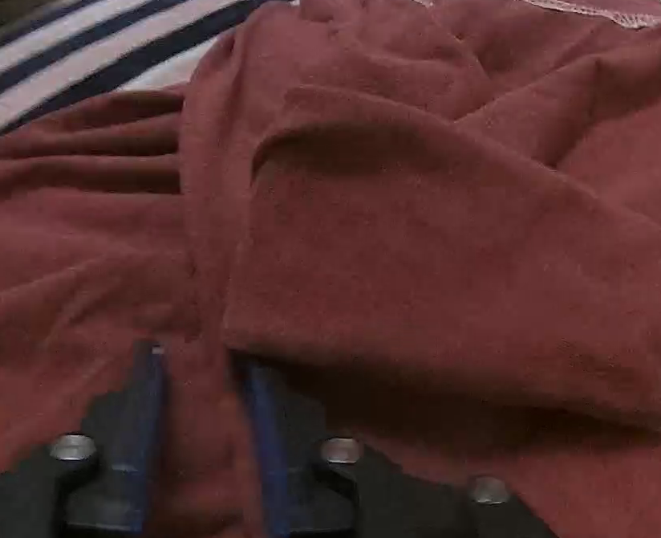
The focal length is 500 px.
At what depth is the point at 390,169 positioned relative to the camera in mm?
113

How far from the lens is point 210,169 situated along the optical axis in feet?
0.474

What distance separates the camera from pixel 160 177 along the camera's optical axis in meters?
0.166

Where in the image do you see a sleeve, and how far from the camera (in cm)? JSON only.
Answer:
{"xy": [475, 265], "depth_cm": 10.7}

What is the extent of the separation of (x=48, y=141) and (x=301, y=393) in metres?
0.143

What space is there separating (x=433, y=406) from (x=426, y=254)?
0.115 ft

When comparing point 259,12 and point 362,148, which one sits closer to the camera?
point 362,148

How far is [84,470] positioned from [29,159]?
0.478 feet

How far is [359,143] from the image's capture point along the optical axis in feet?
0.366

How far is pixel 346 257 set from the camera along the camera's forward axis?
10.8cm

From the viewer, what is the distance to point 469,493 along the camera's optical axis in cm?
7.6

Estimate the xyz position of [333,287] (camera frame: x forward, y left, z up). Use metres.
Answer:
(0.106, -0.001, -0.004)

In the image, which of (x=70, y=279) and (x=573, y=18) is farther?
(x=573, y=18)

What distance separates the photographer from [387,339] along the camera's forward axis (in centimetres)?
10.2

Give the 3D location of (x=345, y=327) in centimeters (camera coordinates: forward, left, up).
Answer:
(10.3, -0.3, -1.2)

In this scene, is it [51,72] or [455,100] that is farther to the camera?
[51,72]

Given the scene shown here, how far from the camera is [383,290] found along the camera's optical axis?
10.6 centimetres

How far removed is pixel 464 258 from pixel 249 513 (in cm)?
7.2
